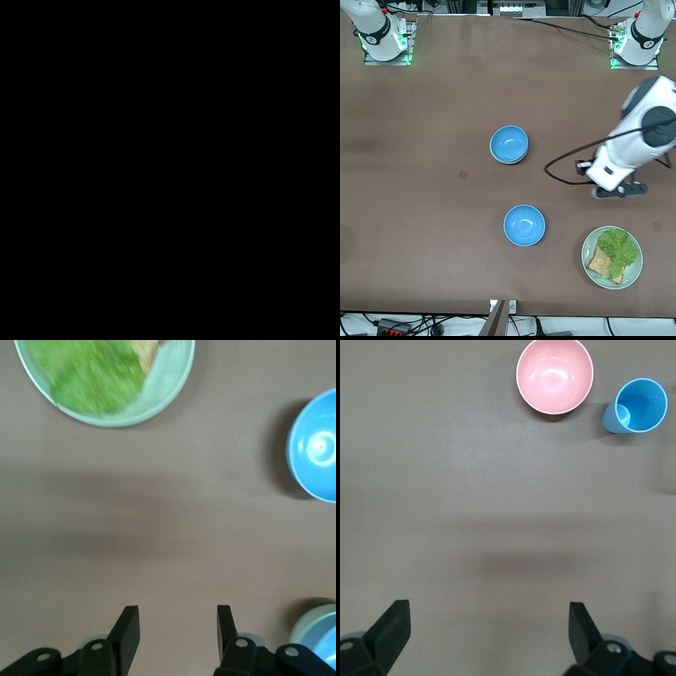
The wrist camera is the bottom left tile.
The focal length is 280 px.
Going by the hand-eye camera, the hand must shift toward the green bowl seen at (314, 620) down.
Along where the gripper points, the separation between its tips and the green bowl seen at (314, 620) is 21.2 cm.
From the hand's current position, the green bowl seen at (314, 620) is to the right.
